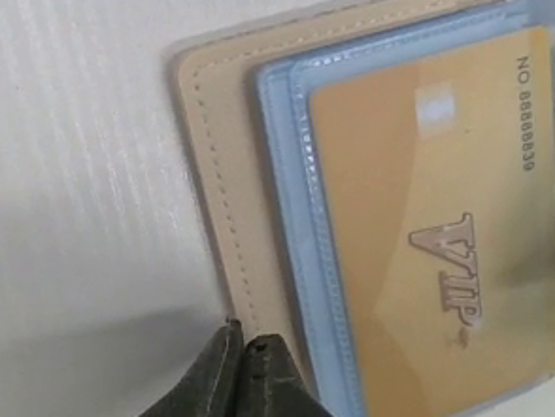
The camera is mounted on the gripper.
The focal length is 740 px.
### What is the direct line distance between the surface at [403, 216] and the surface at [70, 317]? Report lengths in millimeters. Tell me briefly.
It's about 73 millimetres.

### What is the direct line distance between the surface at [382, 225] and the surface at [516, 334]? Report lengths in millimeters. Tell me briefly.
It's about 50 millimetres.

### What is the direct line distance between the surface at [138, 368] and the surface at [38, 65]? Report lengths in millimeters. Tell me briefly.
It's about 64 millimetres.

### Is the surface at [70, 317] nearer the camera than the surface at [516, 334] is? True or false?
True

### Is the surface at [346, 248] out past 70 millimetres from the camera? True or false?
True

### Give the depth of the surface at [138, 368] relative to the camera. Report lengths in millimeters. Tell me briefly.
I'd estimate 154 millimetres.

